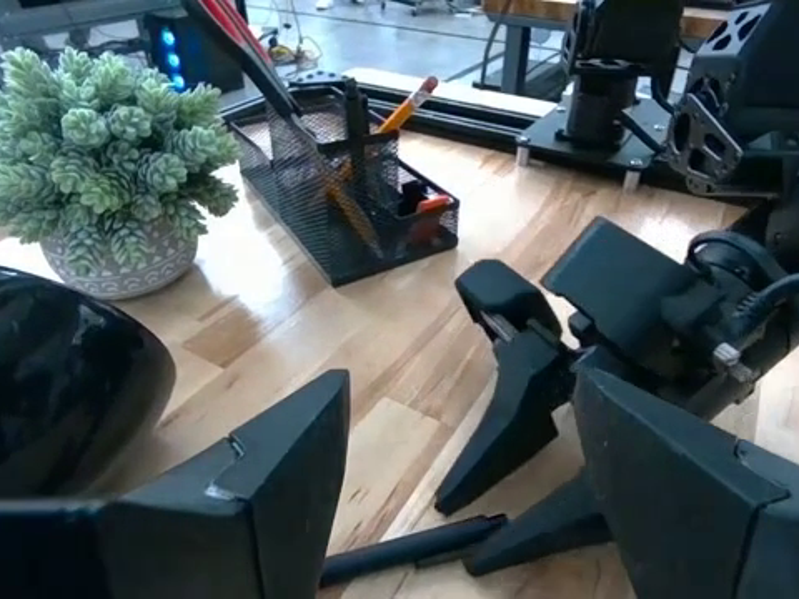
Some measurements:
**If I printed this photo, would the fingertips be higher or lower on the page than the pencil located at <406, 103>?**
lower

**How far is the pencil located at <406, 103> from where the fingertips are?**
23.7 cm

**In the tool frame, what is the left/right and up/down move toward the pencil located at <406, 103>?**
left 2.1 cm / up 5.8 cm

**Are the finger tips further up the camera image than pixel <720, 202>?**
no

